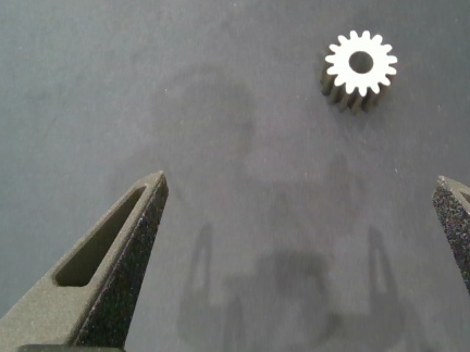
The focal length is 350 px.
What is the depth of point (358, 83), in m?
0.205
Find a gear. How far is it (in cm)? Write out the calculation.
Location: (359, 71)
Edges: (346, 107), (370, 35)
Span in the image = √((370 − 346)² + (107 − 35)²) = 76 px
Actual span ≈ 4.4 cm
Distance from the camera = focal length × actual span / span in the image = 350 × 4.4 / 76 = 20.3 cm
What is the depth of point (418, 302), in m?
0.209
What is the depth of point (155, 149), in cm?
22.3
